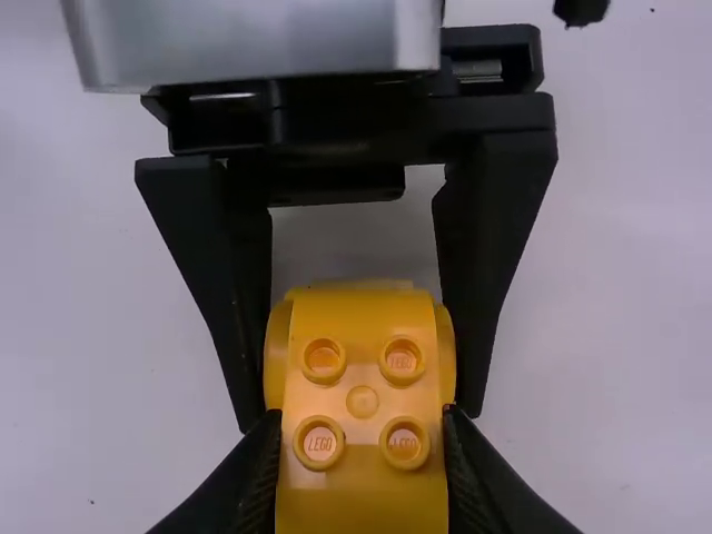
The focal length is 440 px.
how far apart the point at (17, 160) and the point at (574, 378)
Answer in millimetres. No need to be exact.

258 mm

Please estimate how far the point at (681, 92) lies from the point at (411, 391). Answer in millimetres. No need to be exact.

244 mm

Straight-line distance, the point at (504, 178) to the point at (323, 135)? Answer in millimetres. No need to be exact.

44 mm

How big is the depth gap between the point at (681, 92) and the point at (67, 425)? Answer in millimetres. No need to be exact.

86 mm

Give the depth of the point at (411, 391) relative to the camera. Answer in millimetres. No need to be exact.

88 mm

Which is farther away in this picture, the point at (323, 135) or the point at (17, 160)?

the point at (17, 160)

